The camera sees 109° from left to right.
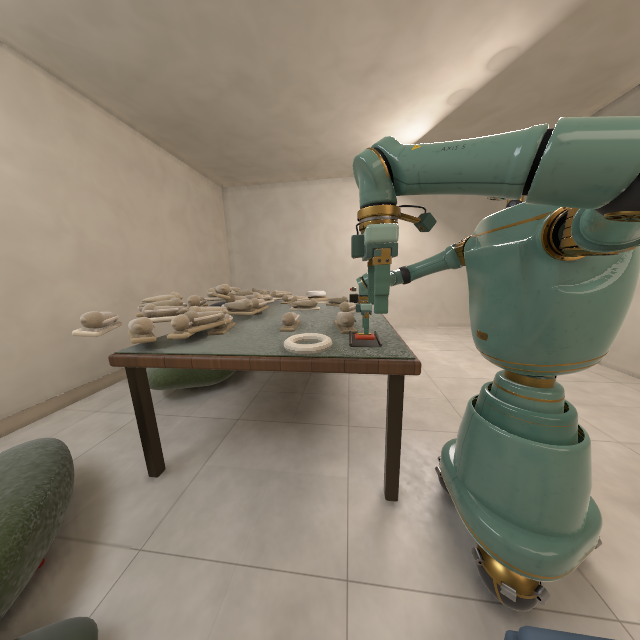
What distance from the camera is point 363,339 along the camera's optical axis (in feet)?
3.347

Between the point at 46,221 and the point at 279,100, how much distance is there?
2.227m

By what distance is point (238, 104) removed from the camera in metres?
2.161

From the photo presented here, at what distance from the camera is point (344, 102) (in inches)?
85.59

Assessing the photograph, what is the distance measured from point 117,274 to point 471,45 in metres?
3.616

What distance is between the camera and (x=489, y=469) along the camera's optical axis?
2.371 ft

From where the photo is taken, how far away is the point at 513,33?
157.9cm

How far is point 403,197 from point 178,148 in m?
3.378

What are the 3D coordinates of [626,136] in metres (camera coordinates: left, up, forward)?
(-0.272, 0.163, 0.199)

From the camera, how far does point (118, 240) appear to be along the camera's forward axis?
7.581 feet

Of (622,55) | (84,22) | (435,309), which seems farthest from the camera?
(435,309)

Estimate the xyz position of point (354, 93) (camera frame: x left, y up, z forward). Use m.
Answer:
(-0.318, 2.090, 2.068)

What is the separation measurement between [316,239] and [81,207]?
302.0cm

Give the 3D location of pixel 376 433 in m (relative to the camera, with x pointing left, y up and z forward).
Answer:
(-0.369, -0.741, 1.463)

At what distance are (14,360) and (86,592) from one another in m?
1.733

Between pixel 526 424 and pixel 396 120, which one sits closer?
pixel 526 424

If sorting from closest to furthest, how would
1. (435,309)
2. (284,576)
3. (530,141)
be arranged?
1. (530,141)
2. (284,576)
3. (435,309)

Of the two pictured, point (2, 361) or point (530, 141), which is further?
point (2, 361)

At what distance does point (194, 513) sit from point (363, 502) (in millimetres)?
761

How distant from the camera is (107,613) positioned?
2.324ft

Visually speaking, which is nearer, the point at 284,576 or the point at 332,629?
the point at 332,629

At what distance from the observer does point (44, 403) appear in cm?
174.1

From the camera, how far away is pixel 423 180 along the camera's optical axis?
11.95 inches
